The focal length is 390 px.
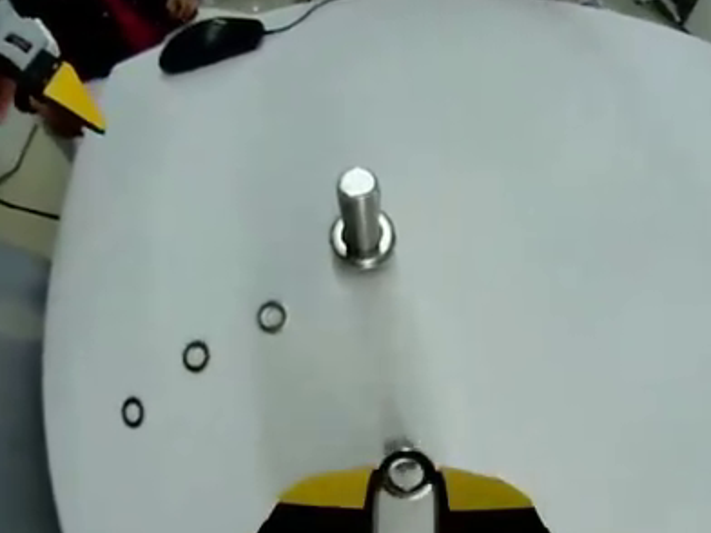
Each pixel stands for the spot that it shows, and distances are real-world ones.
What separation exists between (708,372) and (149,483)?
14.57 inches

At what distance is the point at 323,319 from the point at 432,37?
28.8 cm

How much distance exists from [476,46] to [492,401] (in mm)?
313

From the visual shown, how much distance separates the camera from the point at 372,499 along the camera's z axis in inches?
3.34

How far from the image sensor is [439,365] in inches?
7.68

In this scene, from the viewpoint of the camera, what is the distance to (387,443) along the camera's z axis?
0.180 m

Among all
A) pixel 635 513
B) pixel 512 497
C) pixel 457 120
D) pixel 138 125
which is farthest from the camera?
pixel 138 125

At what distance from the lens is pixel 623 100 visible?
280 mm

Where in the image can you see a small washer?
(409,475)

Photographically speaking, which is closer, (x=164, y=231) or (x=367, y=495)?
(x=367, y=495)

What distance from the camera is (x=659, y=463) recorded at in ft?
0.509

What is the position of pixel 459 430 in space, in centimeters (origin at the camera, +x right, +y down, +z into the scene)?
(5.3, 8.4, 17.9)

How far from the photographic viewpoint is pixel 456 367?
19.4cm

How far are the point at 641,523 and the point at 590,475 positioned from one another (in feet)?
0.181

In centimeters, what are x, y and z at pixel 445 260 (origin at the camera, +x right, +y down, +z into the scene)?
(5.2, -0.4, 22.0)

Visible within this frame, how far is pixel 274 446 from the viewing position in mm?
183

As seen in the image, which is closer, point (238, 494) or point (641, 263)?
point (238, 494)

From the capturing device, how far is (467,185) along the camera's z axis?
0.792 feet
